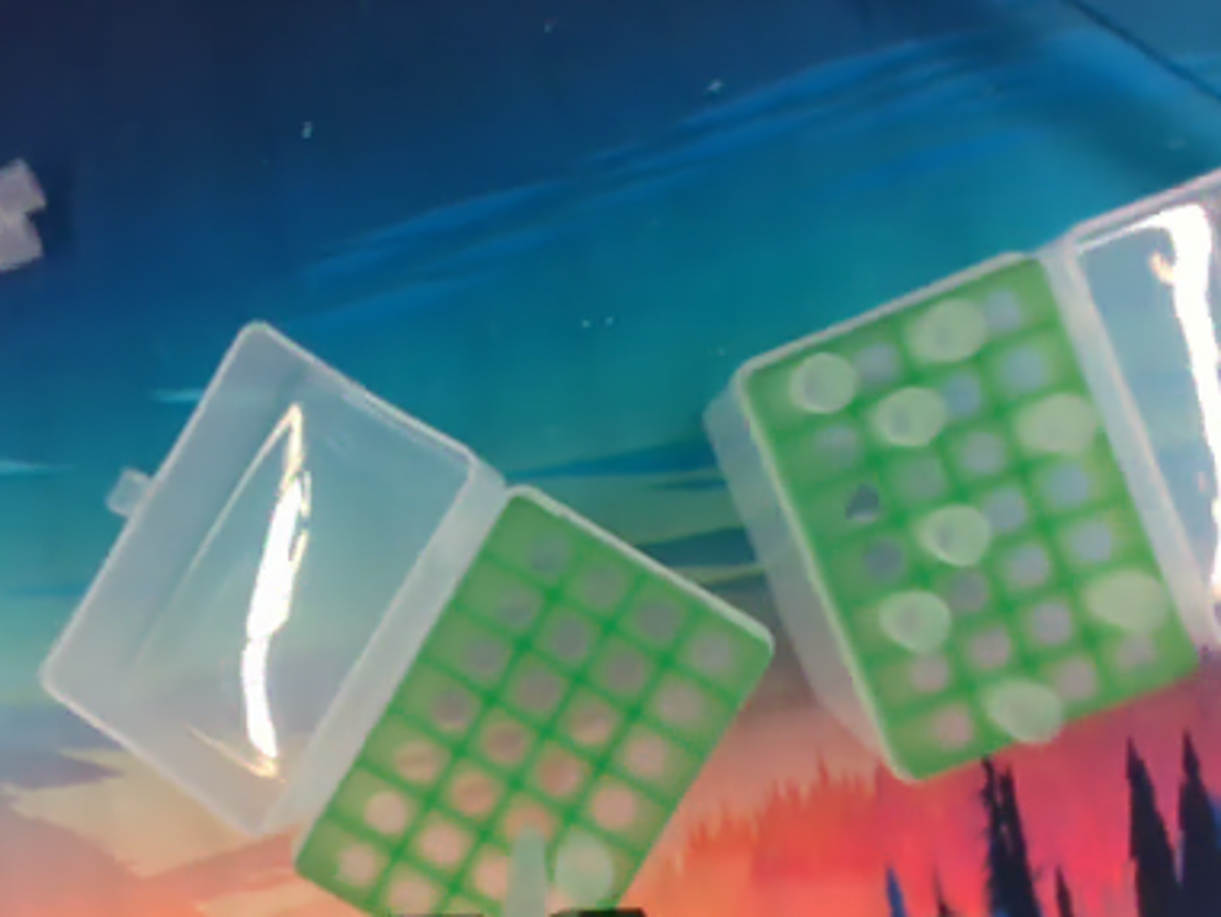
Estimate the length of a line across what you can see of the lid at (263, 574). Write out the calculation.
True size ≈ 15.7 cm
Edges: (148, 759), (374, 398)
Apparent size = √((374 - 148)² + (759 - 398)²) = 426 px
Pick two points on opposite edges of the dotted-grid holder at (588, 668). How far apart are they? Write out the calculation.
True size ≈ 8.2 cm
Edges: (407, 675), (662, 830)
Apparent size = √((662 - 407)² + (830 - 675)²) = 298 px
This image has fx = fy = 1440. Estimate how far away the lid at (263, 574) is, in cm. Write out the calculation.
Depth = focal length · true size / apparent size = 1440 · 15.7 / 426 = 53.1 cm
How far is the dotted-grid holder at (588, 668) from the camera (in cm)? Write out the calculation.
Depth = focal length · true size / apparent size = 1440 · 8.2 / 298 = 39.6 cm
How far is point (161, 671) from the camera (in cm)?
53.1
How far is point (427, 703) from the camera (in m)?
0.40
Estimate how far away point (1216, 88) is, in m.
0.52
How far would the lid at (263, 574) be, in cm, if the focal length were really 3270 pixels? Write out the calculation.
Depth = focal length · true size / apparent size = 3270 · 15.7 / 426 = 120.5 cm
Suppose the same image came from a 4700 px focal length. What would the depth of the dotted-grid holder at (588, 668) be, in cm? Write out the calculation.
Depth = focal length · true size / apparent size = 4700 · 8.2 / 298 = 129.3 cm
